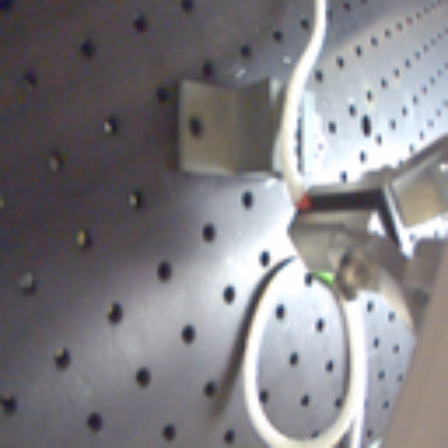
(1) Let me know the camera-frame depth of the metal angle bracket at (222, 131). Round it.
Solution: About 16 cm
